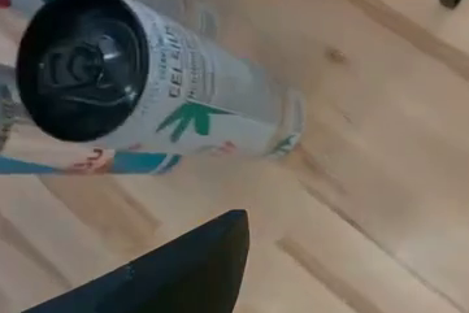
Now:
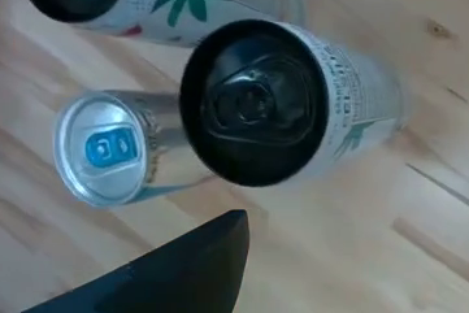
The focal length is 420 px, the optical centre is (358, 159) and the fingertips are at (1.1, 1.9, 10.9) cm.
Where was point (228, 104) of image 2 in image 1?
[61, 63]
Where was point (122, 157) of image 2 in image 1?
out of view
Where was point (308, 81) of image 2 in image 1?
[136, 48]
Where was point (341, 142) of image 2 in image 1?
[169, 112]
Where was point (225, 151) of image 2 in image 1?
[53, 107]
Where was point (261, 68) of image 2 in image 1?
[98, 35]
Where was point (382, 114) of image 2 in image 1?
[245, 111]
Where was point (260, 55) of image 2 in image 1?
[100, 24]
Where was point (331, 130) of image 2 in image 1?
[151, 92]
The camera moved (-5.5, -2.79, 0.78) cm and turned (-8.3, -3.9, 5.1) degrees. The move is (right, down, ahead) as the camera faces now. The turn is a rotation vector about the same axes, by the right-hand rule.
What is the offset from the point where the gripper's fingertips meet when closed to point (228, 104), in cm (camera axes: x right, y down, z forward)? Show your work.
Same point in image 1: (61, 63)
Lens distortion: small
Without the rotation = (61, 63) rotated by (8.3, 3.9, -5.1) degrees = (82, 28)
Disparity in x = 82 - 228 = -146 px
Pixels from centre = 82 - 358 = -276 px
Depth = (focal length · move right - pixels from centre · move ahead) / disparity = (420 · (-5.5) - (-276) · 0.78) / (-146) = (-2310 - (-215.28)) / (-146) = -2094.72 / (-146) = 14.3 cm
Right of the camera = (x - centre x) · depth / focal length = (228 - 358) · 14.3 / 420 = -4.4 cm
Down from the camera = (y - centre y) · depth / focal length = (104 - 159) · 14.3 / 420 = -1.9 cm
Offset = (right, down, depth) - fingertips = (-4.4, -1.9, 14.3) - (1.1, 1.9, 10.9) = (-5.5, -3.8, 3.4) cm
If I closed now, would that point be between the fingertips? no
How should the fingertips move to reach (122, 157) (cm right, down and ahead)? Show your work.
Same point in image 1: out of view, so can't triangulate
Depth ≈ 18.2 cm
Right of the camera = (x - centre x) · depth / focal length = (122 - 358) · 18.2 / 420 = -10.2 cm
Down from the camera = (y - centre y) · depth / focal length = (157 - 159) · 18.2 / 420 = -0.1 cm
Offset = (right, down, depth) - fingertips = (-10.2, -0.1, 18.2) - (1.1, 1.9, 10.9) = (-11.3, -2.0, 7.3) cm
If I closed now, would that point be between the fingertips? no
